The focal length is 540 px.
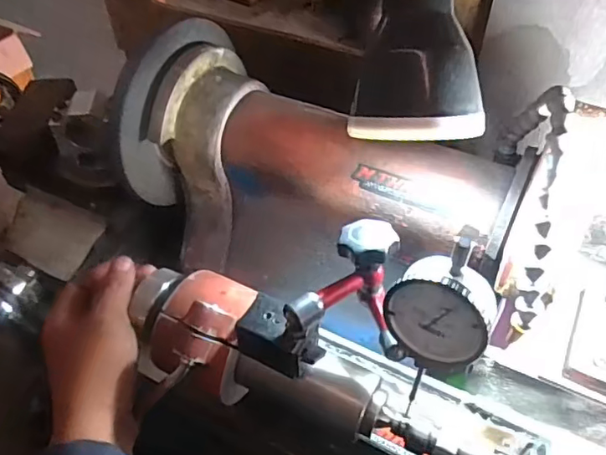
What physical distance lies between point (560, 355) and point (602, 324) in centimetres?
4.6

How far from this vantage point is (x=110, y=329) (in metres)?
0.37

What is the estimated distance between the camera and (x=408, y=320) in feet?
0.97

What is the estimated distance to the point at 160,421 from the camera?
793 mm

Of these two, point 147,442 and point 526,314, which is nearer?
point 526,314

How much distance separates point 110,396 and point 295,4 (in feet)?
6.82

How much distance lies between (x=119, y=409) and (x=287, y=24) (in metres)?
1.81

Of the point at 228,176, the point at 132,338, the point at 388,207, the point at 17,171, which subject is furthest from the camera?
the point at 17,171

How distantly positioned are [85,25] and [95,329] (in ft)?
7.53

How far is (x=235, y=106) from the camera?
0.50m

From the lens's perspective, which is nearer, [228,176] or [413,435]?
[413,435]

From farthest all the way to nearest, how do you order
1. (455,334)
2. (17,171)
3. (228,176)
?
(17,171)
(228,176)
(455,334)

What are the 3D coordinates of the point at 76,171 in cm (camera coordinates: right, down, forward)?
(-24.7, -6.1, 58.8)

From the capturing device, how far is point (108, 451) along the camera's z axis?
33.7 cm

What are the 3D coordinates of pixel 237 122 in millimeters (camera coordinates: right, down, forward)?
(-61, -98, 501)

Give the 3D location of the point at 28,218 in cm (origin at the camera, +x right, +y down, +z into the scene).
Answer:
(-32.8, -1.0, 64.4)

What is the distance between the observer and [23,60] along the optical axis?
5.364 ft

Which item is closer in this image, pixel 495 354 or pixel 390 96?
pixel 390 96

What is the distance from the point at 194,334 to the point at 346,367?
104mm

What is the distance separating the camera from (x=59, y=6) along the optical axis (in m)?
2.23

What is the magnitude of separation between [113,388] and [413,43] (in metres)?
0.29

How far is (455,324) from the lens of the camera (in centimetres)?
28.2

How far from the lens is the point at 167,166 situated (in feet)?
1.81
